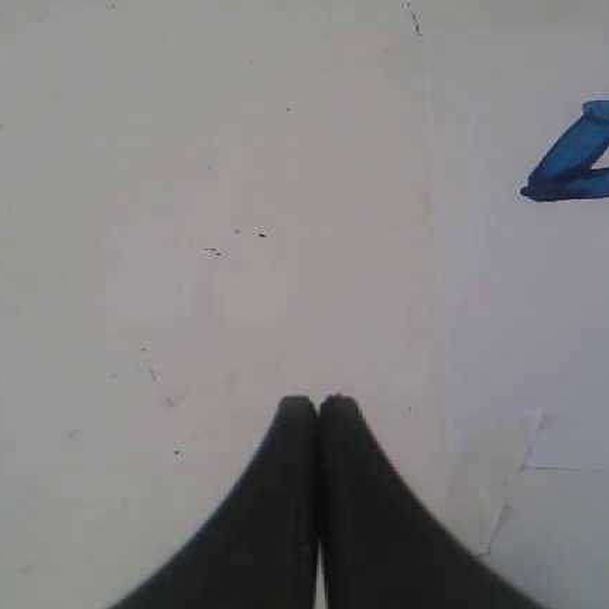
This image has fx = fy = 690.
If the gripper moves 30 cm in the direction it points, is it still short of the paper seen at (602, 314), or not?
no
Check: the paper seen at (602, 314) lies to the left of the end effector?
no
